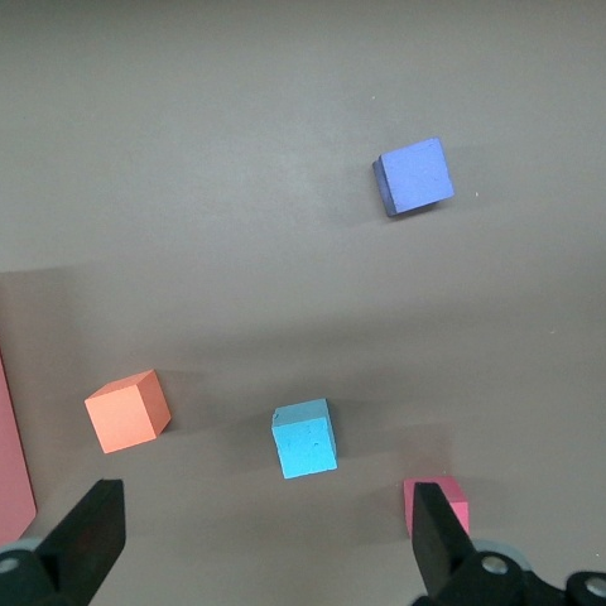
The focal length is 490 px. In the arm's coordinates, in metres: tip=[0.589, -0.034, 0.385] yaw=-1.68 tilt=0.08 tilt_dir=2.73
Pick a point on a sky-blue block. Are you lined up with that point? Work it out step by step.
Sky-blue block: at (302, 426)
Where the gripper would land: (301, 305)
Gap right in the picture ≈ 0.000 m
Gap up in the picture ≈ -0.115 m
Picture right, in the arm's axes = (cos(yaw), sin(yaw)) = (cos(-1.68), sin(-1.68)) = (-0.109, -0.994)
Picture up, in the arm's axes = (-sin(yaw), cos(yaw)) = (0.994, -0.109)
Move = gap right × picture right + gap up × picture up = 0.000 × (-0.109, -0.994) + (-0.115) × (0.994, -0.109) = (-0.114, 0.013) m
Target = tip + move = (0.589, -0.034) + (-0.114, 0.013) = (0.475, -0.021) m
Length of the move = √((-0.114)² + 0.013²) = 0.115 m
Lined up (within 0.02 m)? 0.115 ≥ 0.02, so no
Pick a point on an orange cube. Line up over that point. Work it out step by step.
Orange cube: at (128, 410)
Where the gripper would land: (301, 305)
Gap right in the picture ≈ -0.180 m
Gap up in the picture ≈ -0.097 m
Picture right, in the arm's axes = (cos(yaw), sin(yaw)) = (cos(-1.68), sin(-1.68)) = (-0.109, -0.994)
Picture up, in the arm's axes = (-sin(yaw), cos(yaw)) = (0.994, -0.109)
Move = gap right × picture right + gap up × picture up = -0.180 × (-0.109, -0.994) + (-0.097) × (0.994, -0.109) = (-0.077, 0.189) m
Target = tip + move = (0.589, -0.034) + (-0.077, 0.189) = (0.512, 0.155) m
Length of the move = √((-0.077)² + 0.189²) = 0.204 m
Lined up before the move (within 0.02 m)? 0.204 ≥ 0.02, so no
